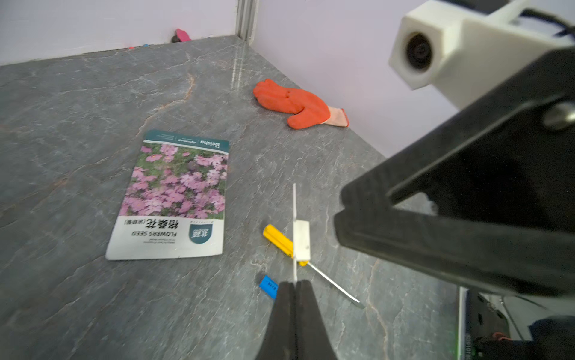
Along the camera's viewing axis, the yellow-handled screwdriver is 25.9 centimetres out.
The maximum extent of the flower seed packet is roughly 16.9 centimetres.
